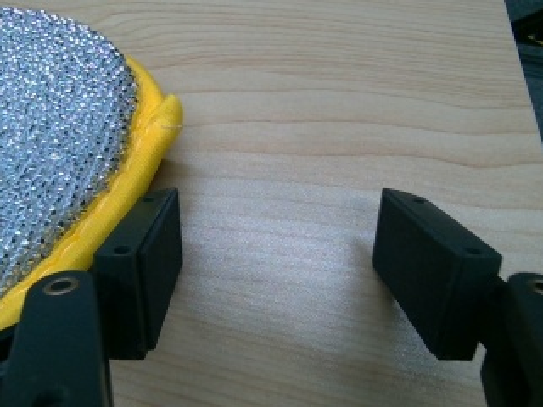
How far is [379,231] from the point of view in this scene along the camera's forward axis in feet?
0.312

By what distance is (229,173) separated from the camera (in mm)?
123

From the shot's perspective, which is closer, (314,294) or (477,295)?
(477,295)

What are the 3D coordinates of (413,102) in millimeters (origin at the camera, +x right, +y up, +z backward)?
(53, 38, -143)

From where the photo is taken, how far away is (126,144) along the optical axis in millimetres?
99

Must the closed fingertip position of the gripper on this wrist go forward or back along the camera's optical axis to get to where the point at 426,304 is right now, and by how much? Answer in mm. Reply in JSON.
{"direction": "back", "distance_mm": 37}

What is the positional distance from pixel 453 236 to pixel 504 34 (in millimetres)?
139

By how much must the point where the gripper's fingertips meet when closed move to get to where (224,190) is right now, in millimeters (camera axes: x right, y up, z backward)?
(-17, 11, -8)

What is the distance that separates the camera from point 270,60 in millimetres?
150

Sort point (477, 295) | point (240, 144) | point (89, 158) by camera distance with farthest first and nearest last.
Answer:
point (240, 144), point (89, 158), point (477, 295)

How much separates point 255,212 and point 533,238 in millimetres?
86

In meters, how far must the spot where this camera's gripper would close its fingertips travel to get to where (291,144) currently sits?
0.033

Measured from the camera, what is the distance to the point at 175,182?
0.121 m

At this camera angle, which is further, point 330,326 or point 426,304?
point 330,326

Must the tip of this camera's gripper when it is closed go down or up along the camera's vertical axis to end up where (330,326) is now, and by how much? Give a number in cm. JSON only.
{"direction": "down", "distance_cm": 2.8}

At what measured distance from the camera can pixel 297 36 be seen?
15.8 centimetres

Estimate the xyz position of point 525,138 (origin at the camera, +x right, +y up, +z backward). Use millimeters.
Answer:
(90, 23, -137)

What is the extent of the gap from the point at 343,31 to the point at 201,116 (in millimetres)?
76

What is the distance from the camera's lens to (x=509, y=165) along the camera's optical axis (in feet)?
0.429

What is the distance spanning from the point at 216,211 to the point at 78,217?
0.042 meters

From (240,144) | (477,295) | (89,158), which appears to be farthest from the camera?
(240,144)

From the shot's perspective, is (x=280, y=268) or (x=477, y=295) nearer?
(x=477, y=295)

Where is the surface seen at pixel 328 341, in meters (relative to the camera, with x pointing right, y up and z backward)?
(0.015, -0.038, -0.101)

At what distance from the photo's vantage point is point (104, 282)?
6.2cm

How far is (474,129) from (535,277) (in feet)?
0.283

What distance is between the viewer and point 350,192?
0.123 meters

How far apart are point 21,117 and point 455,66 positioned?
0.157 metres
